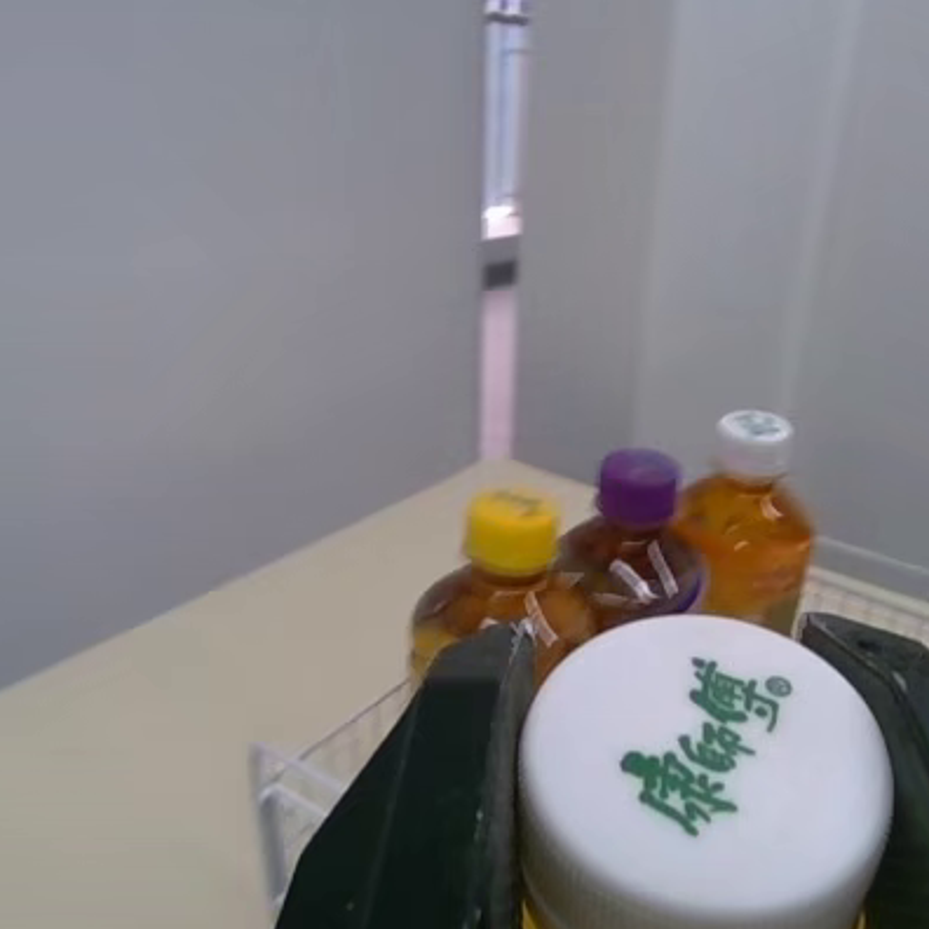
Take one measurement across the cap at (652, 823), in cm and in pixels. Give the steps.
Real size ≈ 2.9 cm
Edges: (521, 823), (887, 823)
Apparent size = 887 - 521 = 366 px
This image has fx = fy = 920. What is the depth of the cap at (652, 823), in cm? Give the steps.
Distance = focal length · real size / apparent size = 920 · 2.9 / 366 = 7.3 cm
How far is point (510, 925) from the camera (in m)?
0.069
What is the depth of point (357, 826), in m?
0.065
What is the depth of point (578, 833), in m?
0.072
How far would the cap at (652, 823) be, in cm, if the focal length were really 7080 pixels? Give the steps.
Distance = focal length · real size / apparent size = 7080 · 2.9 / 366 = 56.1 cm
